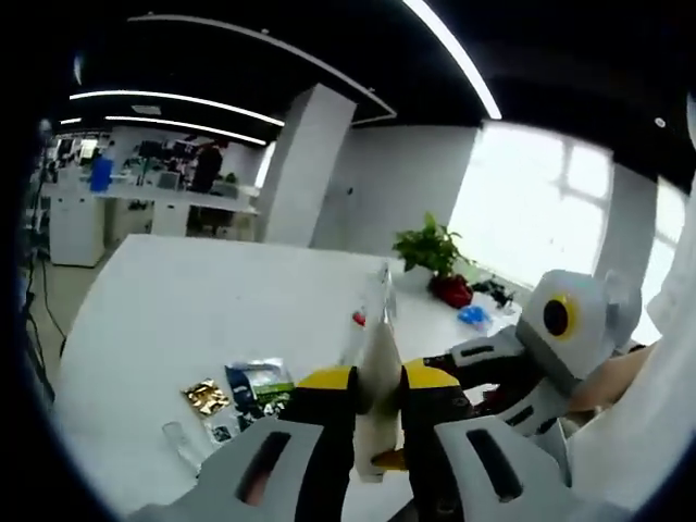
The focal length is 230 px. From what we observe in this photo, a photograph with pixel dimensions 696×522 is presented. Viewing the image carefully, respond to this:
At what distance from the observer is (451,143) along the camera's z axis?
2.420 metres

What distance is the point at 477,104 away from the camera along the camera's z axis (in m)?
2.139

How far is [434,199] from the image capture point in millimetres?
2587

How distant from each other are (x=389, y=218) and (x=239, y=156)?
4.441 metres

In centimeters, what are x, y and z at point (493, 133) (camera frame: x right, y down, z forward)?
(143.5, -158.0, 207.6)

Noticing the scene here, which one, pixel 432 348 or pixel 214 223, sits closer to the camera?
pixel 432 348

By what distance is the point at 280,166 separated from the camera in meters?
2.491

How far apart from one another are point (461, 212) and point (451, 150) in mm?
816

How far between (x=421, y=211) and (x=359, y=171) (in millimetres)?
1314

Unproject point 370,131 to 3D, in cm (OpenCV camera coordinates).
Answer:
(-0.7, -222.8, 327.4)

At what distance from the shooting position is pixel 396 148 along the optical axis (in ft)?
9.641

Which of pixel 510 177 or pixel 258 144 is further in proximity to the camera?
pixel 258 144

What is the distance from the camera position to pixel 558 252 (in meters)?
1.705

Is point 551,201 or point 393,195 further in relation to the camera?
point 393,195

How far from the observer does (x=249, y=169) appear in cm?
488.1

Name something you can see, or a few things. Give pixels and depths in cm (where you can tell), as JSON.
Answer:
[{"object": "gold packet", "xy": [203, 398], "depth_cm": 23.2}, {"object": "white table", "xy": [218, 306], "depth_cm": 47.0}, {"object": "potted plant", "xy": [435, 252], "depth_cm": 107.5}, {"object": "small clear container", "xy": [178, 440]}]

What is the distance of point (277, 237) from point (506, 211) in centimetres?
272.3

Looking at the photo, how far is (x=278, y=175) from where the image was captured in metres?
2.490
